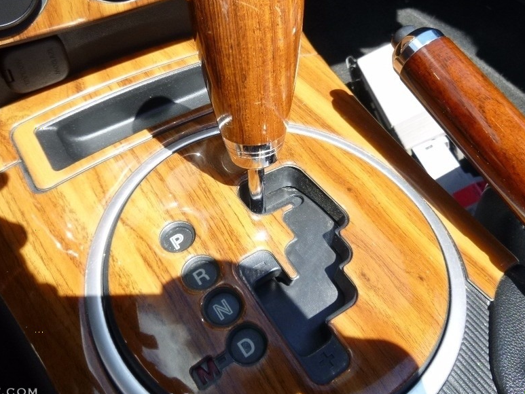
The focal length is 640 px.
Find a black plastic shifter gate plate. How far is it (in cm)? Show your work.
Position in the image: (313, 273)
Endpoints: (291, 167), (320, 384)
Size in the image = sqrt((320 - 291)^2 + (384 - 167)^2) = 219 px
Physical size ≈ 10.9 cm
Distance = focal length * physical size / size in the image = 640 * 10.9 / 219 = 31.9 cm
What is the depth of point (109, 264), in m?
0.307
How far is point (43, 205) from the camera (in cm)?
32.9
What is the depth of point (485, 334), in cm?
29.8
